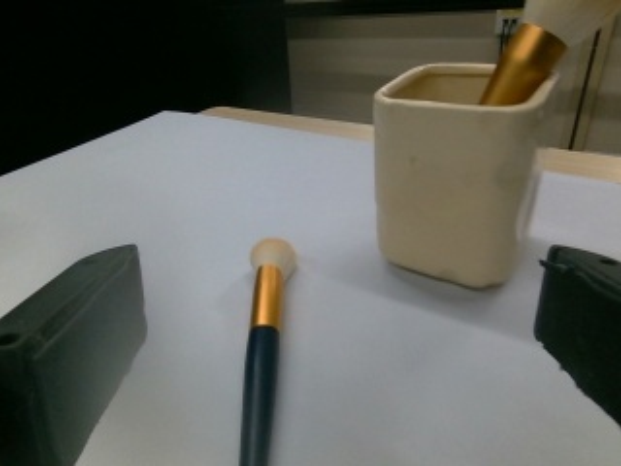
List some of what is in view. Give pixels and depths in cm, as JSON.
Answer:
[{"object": "cream holder", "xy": [453, 175], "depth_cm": 21.0}, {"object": "brush", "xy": [262, 336], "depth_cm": 21.3}]

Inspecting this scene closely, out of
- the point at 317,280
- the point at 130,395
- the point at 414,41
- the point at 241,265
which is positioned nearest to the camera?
the point at 130,395

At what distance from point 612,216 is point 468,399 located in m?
0.192

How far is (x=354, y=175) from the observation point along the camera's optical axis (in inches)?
15.37

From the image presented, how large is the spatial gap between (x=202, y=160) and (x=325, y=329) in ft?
0.967

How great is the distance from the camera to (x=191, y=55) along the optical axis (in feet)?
3.721

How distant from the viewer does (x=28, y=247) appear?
34.7 centimetres

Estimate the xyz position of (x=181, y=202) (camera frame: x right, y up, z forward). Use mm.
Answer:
(-118, 27, 382)

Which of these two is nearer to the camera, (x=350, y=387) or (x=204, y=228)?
(x=350, y=387)

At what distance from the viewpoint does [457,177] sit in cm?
21.0

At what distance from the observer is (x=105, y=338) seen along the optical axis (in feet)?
0.243

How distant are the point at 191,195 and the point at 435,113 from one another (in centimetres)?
26.1

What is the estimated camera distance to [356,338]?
0.739 ft

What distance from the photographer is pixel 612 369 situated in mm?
72

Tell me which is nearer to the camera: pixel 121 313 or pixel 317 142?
pixel 121 313

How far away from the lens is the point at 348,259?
0.284 meters

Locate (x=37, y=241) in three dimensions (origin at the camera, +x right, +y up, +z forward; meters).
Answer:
(-0.233, -0.007, 0.353)

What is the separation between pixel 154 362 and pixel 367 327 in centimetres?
11.7
